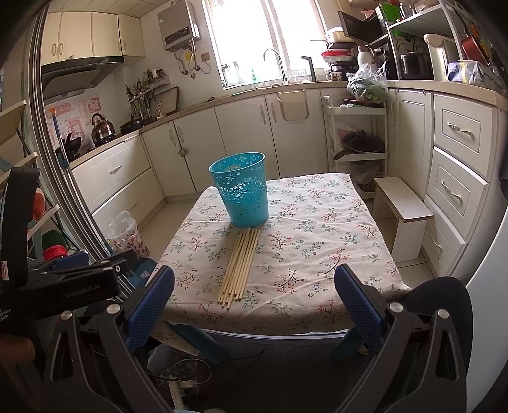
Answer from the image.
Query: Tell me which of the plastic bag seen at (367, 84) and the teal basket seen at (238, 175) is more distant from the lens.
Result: That would be the plastic bag.
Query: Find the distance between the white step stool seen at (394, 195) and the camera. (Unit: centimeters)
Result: Somewhere near 73.3 cm.
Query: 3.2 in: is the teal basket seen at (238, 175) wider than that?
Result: yep
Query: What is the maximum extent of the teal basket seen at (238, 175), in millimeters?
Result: Best guess, 193 mm.
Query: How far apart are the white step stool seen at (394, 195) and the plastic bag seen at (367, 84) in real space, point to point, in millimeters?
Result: Close to 616 mm.
